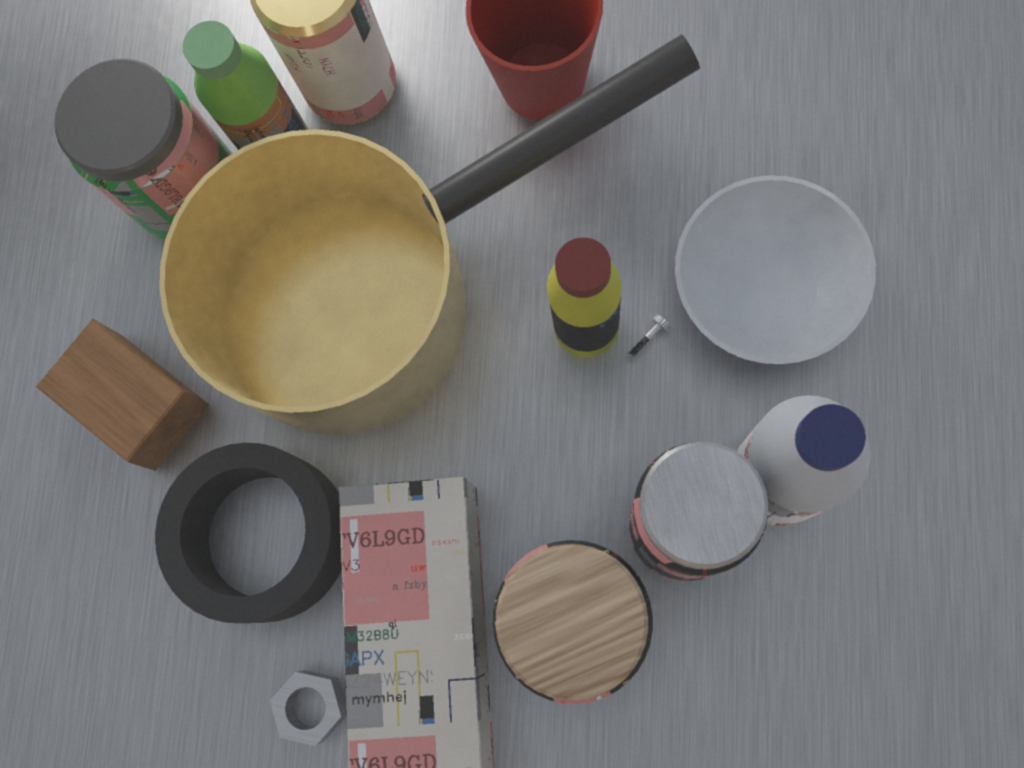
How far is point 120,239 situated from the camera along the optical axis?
728 millimetres

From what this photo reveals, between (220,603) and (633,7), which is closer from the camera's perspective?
(220,603)

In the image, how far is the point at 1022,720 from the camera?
61.6 centimetres

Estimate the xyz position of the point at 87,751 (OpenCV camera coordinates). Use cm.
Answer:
(-26.2, 22.7, 65.7)

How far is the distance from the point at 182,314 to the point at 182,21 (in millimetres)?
254

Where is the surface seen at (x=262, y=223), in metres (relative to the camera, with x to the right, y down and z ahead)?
(-0.166, -0.107, 0.707)

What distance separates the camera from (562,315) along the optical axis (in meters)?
0.60

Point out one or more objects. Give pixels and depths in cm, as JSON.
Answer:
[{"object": "bolt", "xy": [650, 334], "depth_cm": 67.4}, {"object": "nut", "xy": [288, 713], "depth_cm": 63.8}]

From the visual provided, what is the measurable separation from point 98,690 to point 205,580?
0.11m

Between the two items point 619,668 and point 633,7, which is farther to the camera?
point 633,7

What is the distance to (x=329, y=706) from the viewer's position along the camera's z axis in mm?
631

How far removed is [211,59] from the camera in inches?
23.68

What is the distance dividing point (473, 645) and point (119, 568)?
9.79 inches

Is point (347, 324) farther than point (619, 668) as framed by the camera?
Yes

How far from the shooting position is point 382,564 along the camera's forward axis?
0.60 metres

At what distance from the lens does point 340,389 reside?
0.69m

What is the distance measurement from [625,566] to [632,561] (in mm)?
98

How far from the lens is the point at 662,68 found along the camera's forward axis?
58.9cm
